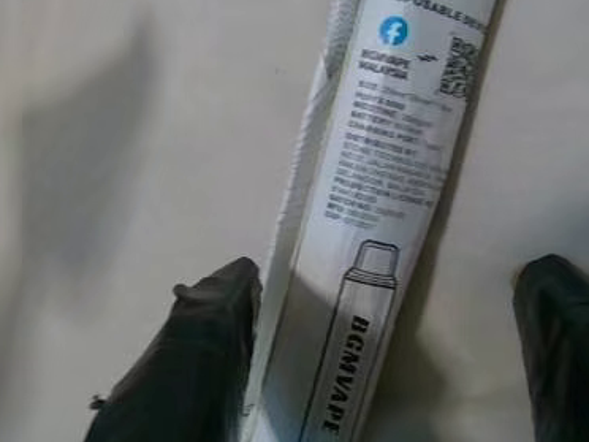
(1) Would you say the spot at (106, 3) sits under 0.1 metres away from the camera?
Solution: Nope
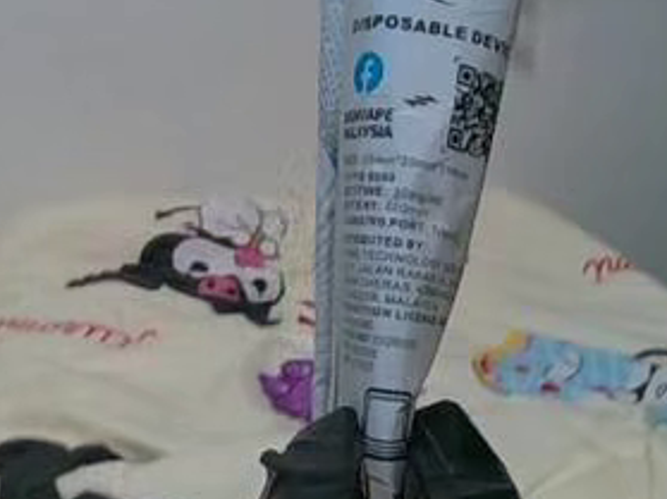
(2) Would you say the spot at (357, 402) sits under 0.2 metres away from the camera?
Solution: Yep
